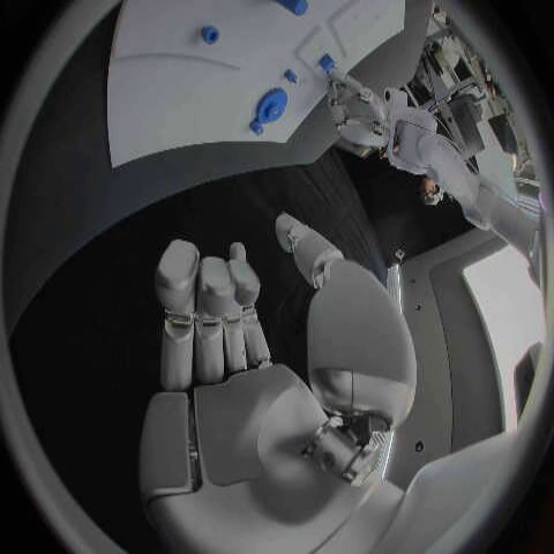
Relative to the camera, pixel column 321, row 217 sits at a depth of 1335 millimetres.
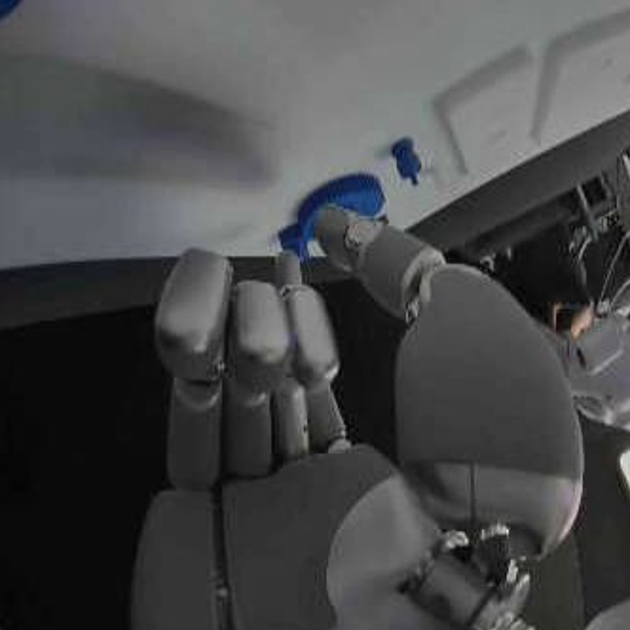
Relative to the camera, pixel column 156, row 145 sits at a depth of 77 millimetres.
